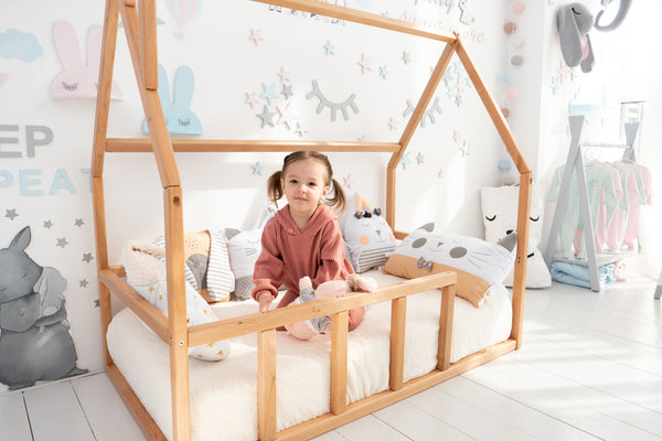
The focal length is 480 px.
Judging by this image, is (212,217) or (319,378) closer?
(319,378)

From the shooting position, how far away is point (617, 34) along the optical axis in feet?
10.5

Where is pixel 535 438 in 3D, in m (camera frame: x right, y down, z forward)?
(0.55, 0.59, 1.29)

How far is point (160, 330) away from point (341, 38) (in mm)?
1597

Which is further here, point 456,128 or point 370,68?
point 456,128

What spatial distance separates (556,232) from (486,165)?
0.57 m

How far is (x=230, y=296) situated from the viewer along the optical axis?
1.84 meters

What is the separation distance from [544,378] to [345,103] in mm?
1404

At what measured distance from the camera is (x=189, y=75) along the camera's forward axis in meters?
1.76

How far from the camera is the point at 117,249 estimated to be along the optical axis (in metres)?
1.71

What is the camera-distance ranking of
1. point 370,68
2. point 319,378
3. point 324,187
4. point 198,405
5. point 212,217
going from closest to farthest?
point 198,405, point 319,378, point 324,187, point 212,217, point 370,68

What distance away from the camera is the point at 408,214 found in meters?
2.59

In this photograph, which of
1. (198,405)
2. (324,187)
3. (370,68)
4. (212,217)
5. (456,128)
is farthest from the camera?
(456,128)

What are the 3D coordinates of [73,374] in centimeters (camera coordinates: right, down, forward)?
(-89, 53, 165)

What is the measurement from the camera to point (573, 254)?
2.92 metres

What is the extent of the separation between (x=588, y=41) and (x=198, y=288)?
281 centimetres

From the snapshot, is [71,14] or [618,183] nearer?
[71,14]

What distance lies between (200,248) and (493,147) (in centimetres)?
204

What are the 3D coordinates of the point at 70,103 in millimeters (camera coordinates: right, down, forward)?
(-853, -384, 1566)

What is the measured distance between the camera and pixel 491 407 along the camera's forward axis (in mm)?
1453

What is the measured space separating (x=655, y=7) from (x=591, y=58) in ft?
1.58

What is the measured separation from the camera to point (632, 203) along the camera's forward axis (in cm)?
292

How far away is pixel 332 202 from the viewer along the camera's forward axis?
171cm
